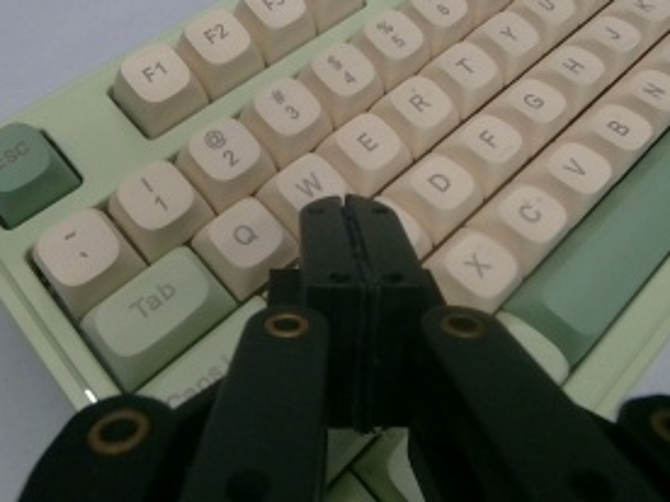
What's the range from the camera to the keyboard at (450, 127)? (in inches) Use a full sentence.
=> The estimated depth of the keyboard at (450, 127) from the camera is 5 in.
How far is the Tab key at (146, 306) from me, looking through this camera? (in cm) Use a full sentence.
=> From the lens, the Tab key at (146, 306) is about 10 cm away.
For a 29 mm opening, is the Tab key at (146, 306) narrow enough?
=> Yes
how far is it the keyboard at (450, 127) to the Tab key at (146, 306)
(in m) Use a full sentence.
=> The real-world distance between the keyboard at (450, 127) and the Tab key at (146, 306) is approximately 0.08 m.
